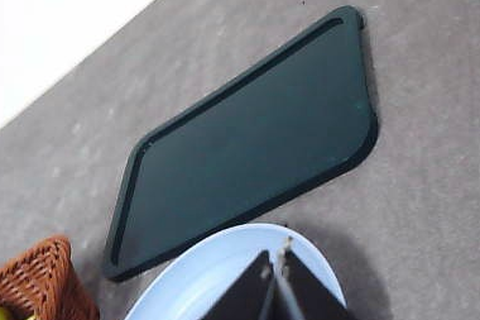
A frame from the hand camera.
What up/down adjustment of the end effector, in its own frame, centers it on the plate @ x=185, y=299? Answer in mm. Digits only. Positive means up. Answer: -155
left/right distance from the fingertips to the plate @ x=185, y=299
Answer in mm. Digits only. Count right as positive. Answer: -60
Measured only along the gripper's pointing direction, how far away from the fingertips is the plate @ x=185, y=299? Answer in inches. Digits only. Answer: 8.0
